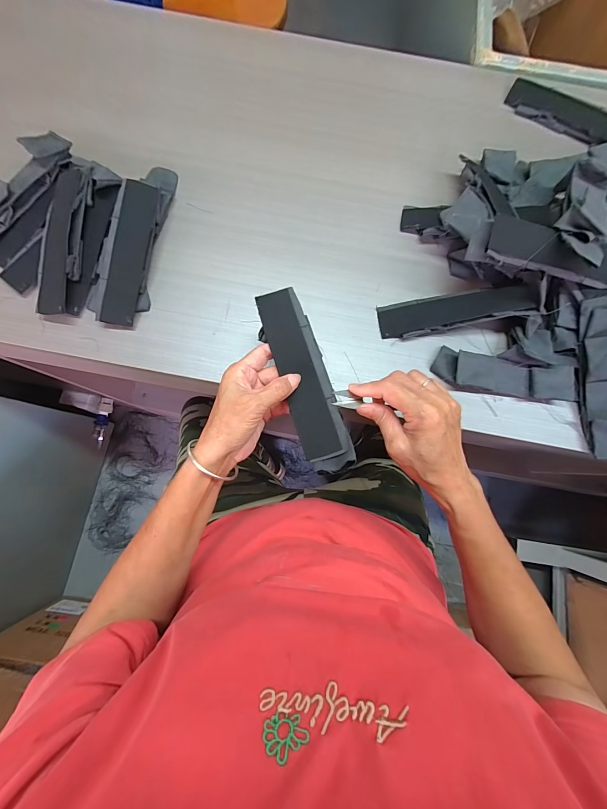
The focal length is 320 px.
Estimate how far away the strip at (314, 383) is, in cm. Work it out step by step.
Endpoints: (270, 292), (339, 471)
Physical size ≈ 19.6 cm
Size in pixels = √((339 − 270)² + (471 − 292)²) = 192 px
Distance from the camera = focal length × physical size ÷ size in pixels = 320 × 19.6 ÷ 192 = 32.7 cm
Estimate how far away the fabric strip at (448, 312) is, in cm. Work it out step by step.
Endpoints: (378, 325), (539, 298)
Physical size ≈ 21.2 cm
Size in pixels = √((539 − 378)² + (325 − 298)²) = 163 px
Distance from the camera = focal length × physical size ÷ size in pixels = 320 × 21.2 ÷ 163 = 41.6 cm
